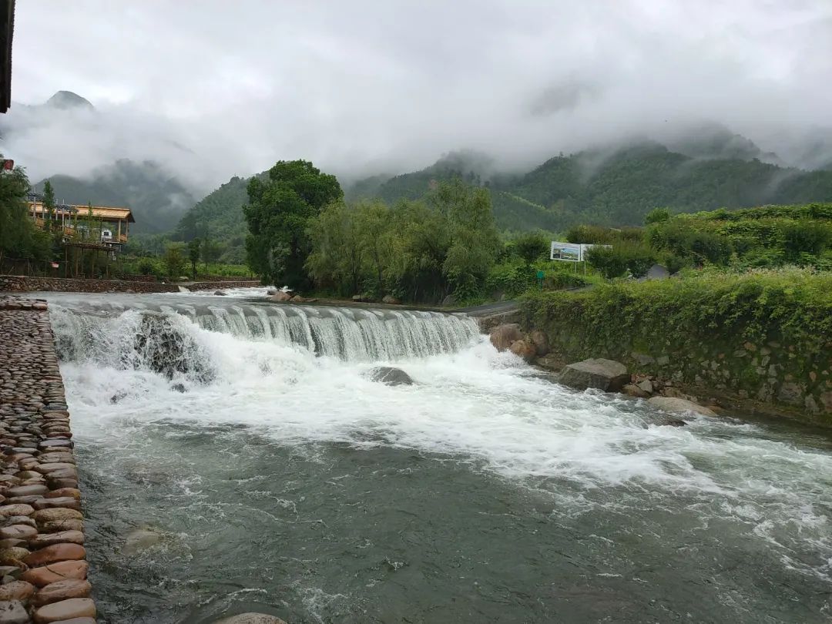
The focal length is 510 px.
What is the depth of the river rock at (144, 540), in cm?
424.6
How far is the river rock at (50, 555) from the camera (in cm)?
242.6
